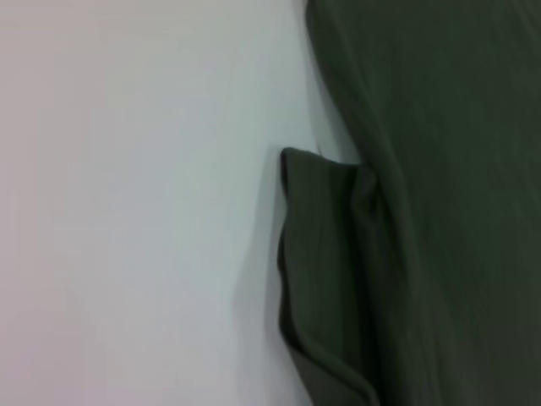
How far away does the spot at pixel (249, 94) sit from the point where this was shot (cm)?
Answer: 24.9
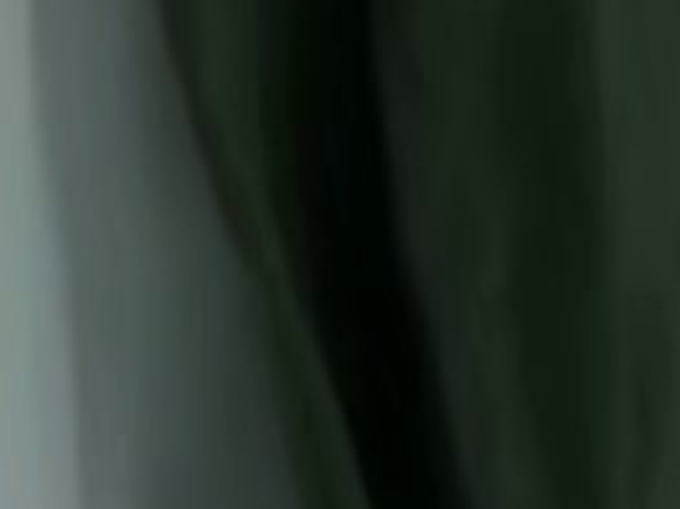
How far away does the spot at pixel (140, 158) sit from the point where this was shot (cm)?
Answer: 21.5
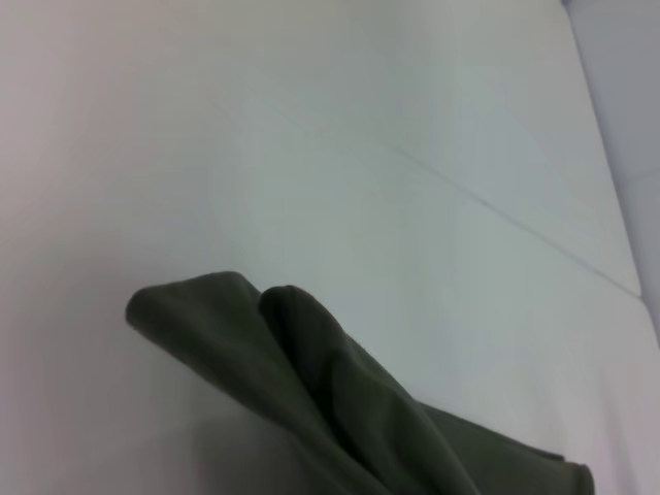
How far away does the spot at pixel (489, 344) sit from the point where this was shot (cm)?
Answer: 54.3
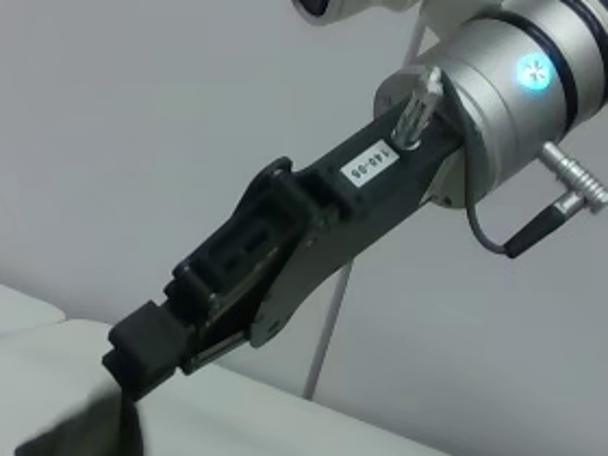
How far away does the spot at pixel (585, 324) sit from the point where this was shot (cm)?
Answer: 80.6
